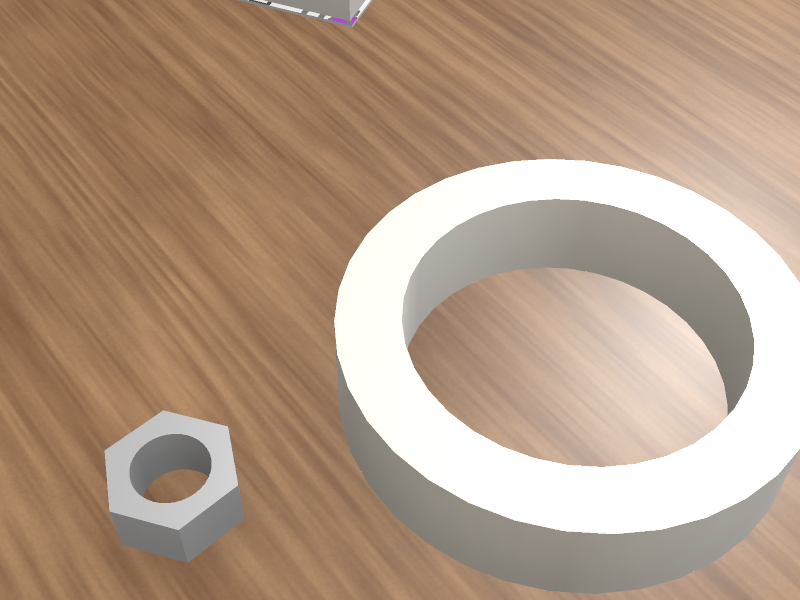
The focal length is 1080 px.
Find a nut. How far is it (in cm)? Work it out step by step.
Position in the image: (161, 457)
Edge pixels: (159, 413), (185, 561)
Apparent size = sqrt((185 - 159)**2 + (561 - 413)**2) = 150 px
Actual size ~ 3.1 cm
Depth = focal length * actual size / apparent size = 1080 * 3.1 / 150 = 22.3 cm
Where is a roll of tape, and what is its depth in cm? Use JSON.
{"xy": [543, 500], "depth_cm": 20.4}
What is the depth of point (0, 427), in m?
0.243
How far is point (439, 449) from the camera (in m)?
0.212
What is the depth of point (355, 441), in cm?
23.2
